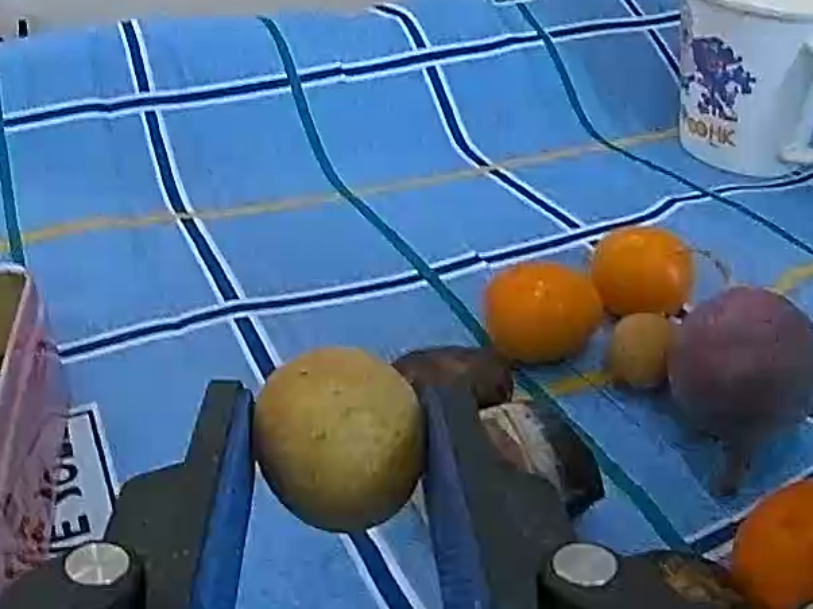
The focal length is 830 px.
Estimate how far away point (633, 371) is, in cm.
25.5
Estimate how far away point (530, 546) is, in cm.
8.2
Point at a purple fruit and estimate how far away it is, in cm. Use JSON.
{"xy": [743, 368], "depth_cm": 21.1}
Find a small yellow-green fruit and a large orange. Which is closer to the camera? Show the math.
Small yellow-green fruit: at (339, 429), depth ≈ 10.7 cm
Large orange: at (541, 313), depth ≈ 26.6 cm
Comparison: 10.7 < 26.6
Closer: small yellow-green fruit
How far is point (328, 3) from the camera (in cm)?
149.7
